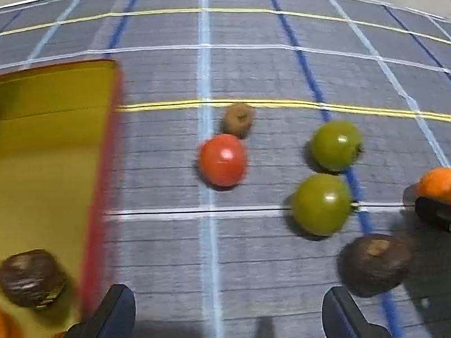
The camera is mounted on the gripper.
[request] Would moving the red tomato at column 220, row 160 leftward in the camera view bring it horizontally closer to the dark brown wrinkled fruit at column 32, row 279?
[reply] Yes.
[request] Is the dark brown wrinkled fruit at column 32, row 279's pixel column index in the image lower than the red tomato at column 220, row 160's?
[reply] Yes.
